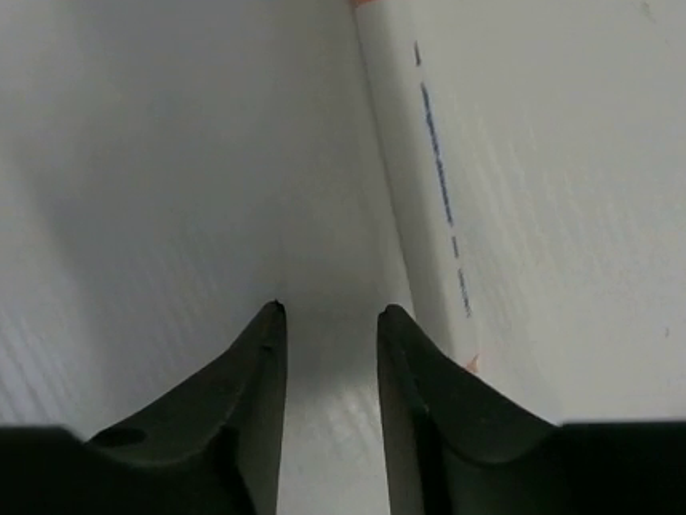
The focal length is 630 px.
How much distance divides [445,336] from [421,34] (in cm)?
7.3

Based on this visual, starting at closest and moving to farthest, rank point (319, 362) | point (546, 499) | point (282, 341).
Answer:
point (546, 499)
point (282, 341)
point (319, 362)

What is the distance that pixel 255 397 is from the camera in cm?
9.4

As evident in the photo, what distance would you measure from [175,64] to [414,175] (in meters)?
0.059

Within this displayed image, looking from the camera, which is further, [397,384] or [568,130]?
[568,130]

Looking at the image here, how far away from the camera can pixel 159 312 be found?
0.482ft

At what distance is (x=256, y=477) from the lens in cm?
8.9

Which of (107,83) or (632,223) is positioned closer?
(107,83)

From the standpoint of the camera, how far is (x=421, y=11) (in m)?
0.140

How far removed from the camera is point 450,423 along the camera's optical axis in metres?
0.080

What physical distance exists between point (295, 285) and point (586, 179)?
0.077m

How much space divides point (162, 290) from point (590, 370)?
11.2 centimetres

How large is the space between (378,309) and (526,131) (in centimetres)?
5.6

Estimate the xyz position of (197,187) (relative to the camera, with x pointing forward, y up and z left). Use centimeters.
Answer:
(14.2, 1.6, 3.3)

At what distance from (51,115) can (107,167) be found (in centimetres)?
1.6

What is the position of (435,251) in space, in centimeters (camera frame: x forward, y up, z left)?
(15.3, 0.1, -2.2)

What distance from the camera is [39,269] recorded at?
0.141 meters

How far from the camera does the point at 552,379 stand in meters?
0.167

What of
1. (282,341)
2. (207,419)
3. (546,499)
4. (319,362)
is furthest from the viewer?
(319,362)

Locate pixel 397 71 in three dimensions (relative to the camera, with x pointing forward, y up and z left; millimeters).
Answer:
(140, 42, -12)

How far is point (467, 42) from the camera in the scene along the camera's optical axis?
0.469 feet

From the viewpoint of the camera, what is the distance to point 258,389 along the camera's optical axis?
9.8cm

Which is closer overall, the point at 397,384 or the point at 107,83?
the point at 397,384
